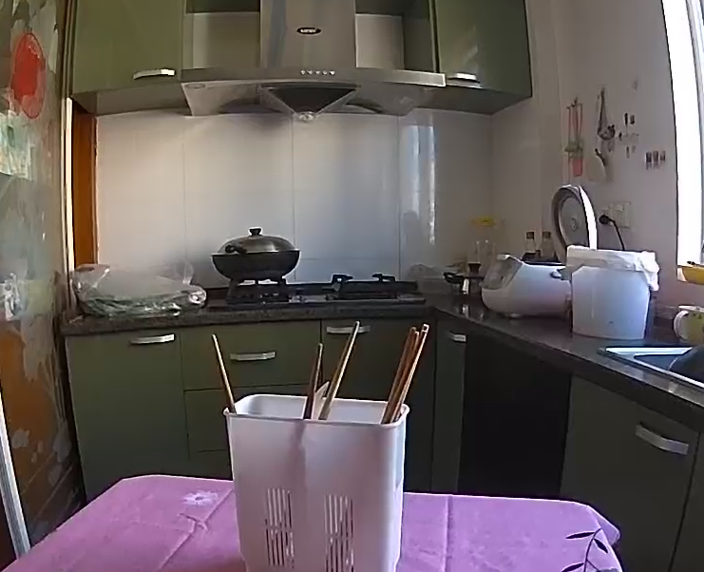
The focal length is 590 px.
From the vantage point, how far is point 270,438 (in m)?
0.45

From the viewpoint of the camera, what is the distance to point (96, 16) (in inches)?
74.91

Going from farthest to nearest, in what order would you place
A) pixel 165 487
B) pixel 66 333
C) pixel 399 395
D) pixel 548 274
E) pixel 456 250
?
pixel 456 250 > pixel 66 333 > pixel 548 274 > pixel 165 487 > pixel 399 395

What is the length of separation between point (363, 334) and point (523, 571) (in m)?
1.51

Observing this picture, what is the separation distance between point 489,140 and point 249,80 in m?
1.17

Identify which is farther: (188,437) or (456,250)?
(456,250)

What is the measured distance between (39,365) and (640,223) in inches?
76.12

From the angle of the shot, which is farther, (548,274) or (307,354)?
(307,354)

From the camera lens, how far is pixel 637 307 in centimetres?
134.0

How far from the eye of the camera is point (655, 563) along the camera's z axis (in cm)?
81.6

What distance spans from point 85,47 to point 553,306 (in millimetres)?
1845

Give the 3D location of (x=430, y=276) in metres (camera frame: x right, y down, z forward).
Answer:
(0.335, -0.044, 2.500)

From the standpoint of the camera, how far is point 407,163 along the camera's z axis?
2.55m

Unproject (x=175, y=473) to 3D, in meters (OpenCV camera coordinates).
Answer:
(-0.622, 0.641, 1.910)

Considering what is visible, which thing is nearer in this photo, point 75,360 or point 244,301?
point 75,360

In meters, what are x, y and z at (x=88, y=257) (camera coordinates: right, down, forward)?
(-1.060, -0.157, 2.229)

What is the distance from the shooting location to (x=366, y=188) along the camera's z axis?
2519 millimetres

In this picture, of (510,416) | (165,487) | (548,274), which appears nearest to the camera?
(165,487)

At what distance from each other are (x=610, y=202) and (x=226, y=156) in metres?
1.50

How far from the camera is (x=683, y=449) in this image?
0.78 m

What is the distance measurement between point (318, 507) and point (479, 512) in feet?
0.80

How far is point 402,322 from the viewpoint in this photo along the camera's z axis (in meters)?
2.00

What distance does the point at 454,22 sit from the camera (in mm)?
2143
